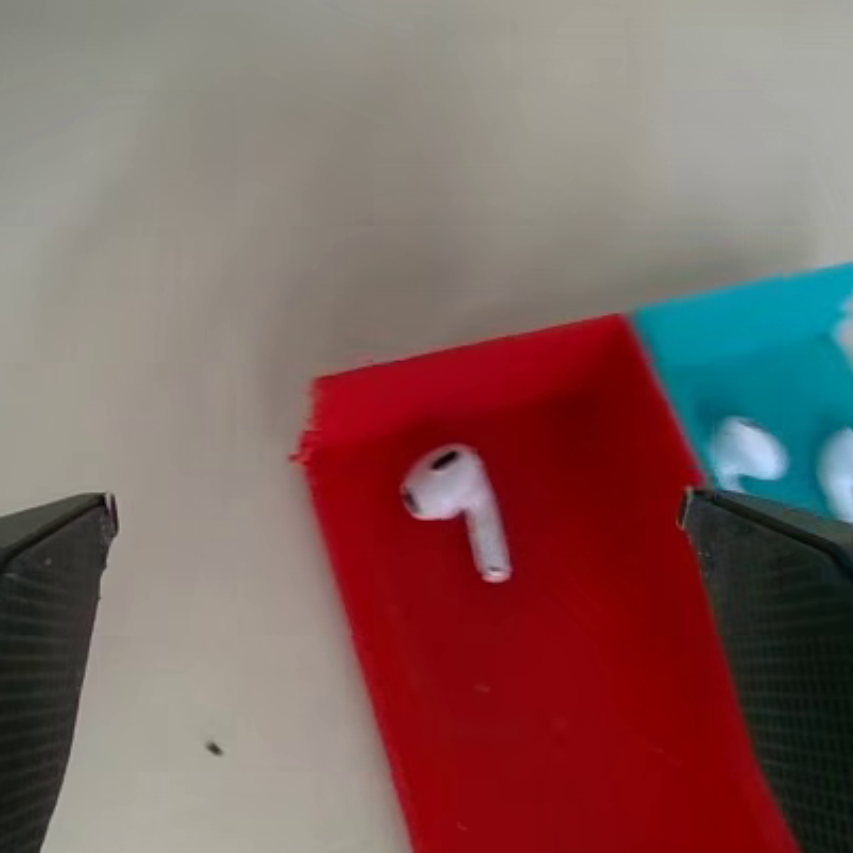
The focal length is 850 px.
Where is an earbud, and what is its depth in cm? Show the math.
Location: (446, 485)
Opposite edges: (420, 460), (506, 546)
Span in pixels = √((506 − 420)² + (546 − 460)²) = 122 px
True span ≈ 3.4 cm
Distance from the camera = focal length × true span ÷ span in pixels = 850 × 3.4 ÷ 122 = 23.7 cm
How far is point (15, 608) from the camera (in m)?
0.073
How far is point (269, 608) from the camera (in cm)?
23.5
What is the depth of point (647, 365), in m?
0.226
